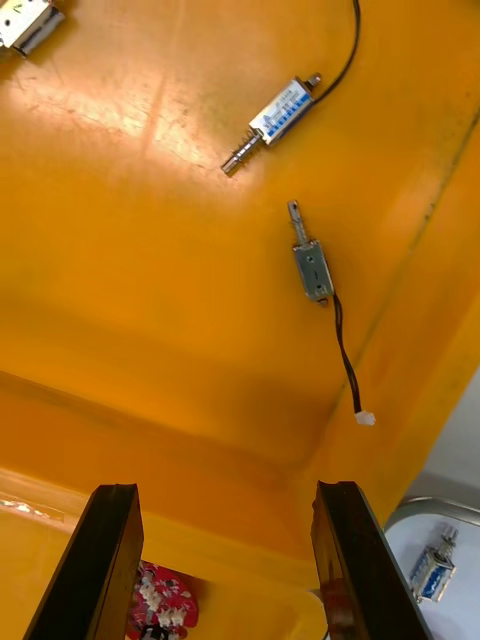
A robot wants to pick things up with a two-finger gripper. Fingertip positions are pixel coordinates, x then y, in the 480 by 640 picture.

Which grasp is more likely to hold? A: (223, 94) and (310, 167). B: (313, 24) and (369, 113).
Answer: A

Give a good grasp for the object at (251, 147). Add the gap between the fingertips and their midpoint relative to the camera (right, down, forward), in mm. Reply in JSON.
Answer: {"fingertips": [[238, 105], [287, 162]], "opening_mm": 36, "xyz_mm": [16, -88, 195]}

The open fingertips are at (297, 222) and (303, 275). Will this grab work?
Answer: No

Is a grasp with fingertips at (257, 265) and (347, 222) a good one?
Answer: Yes

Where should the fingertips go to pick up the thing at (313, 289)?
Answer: [[273, 259], [338, 237]]

